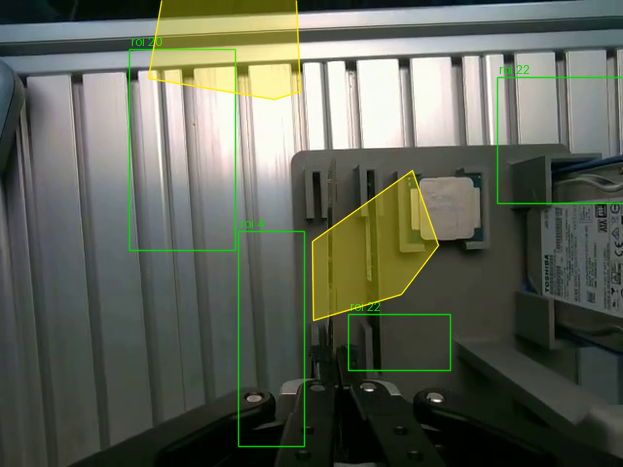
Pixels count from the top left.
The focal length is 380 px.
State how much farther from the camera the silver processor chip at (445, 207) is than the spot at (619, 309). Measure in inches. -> 2.7 inches
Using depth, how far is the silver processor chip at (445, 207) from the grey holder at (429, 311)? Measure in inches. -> 3.0 inches
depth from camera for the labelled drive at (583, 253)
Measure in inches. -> 8.6 inches
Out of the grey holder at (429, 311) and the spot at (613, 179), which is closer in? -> the spot at (613, 179)
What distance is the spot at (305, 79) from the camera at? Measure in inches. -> 11.1 inches
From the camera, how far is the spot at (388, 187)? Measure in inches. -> 10.8 inches
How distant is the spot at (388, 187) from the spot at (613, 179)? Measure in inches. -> 5.0 inches
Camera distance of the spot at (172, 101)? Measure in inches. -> 11.0 inches
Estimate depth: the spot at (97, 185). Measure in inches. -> 10.9 inches
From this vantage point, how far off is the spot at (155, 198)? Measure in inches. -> 11.0 inches
